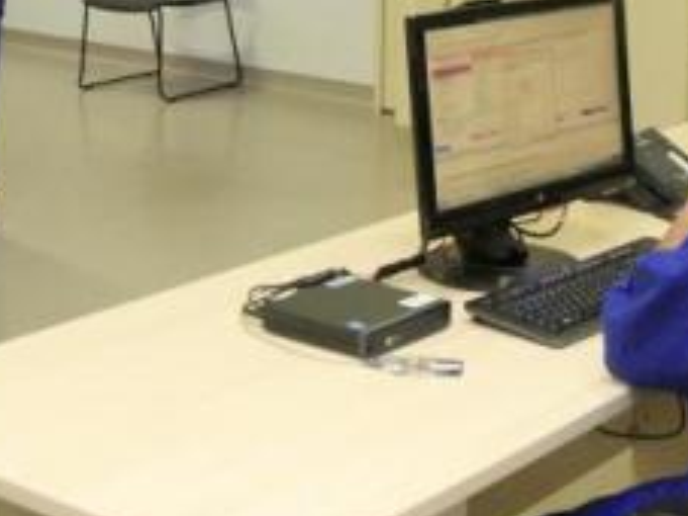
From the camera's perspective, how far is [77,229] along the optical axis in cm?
560

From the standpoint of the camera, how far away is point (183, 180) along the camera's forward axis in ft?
20.4

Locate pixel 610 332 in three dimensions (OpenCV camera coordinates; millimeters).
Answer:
(322, 89, 2092)

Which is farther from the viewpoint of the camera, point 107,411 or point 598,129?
point 598,129

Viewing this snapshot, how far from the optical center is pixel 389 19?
7211 mm

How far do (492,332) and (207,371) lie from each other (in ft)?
1.32

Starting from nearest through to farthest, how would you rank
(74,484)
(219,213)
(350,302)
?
1. (74,484)
2. (350,302)
3. (219,213)

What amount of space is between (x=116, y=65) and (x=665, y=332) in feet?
21.9

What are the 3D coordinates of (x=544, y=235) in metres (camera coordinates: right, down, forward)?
(0.33, -0.04, 2.83)

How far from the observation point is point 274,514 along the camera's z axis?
1790 mm

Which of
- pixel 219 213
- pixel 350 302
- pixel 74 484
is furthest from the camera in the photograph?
pixel 219 213

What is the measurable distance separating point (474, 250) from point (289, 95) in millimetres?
5235

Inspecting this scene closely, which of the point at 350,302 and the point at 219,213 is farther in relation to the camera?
the point at 219,213

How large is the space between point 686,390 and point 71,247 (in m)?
3.61

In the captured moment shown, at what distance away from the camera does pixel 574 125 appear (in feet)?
8.89

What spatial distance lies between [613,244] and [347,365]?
2.37 ft

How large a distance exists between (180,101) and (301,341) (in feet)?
17.7

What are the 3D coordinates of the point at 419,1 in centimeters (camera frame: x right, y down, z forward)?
(30, -100, 678)

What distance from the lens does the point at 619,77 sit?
9.08 feet

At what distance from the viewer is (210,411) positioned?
2.07 metres

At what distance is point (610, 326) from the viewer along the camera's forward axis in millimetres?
2094

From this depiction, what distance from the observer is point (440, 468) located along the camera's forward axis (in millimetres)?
1905

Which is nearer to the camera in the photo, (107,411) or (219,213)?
(107,411)
